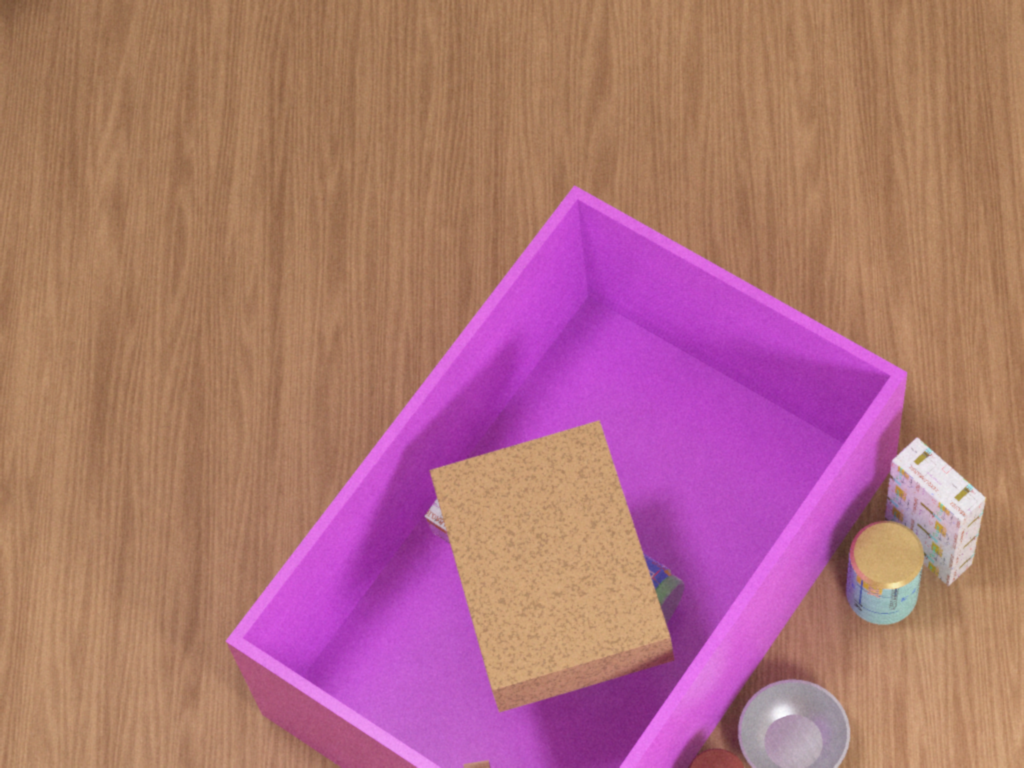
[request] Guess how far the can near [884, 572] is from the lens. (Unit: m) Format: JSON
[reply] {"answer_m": 2.69}
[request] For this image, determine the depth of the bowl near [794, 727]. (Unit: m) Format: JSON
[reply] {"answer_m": 2.74}
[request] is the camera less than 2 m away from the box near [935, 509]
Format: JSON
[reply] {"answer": false}
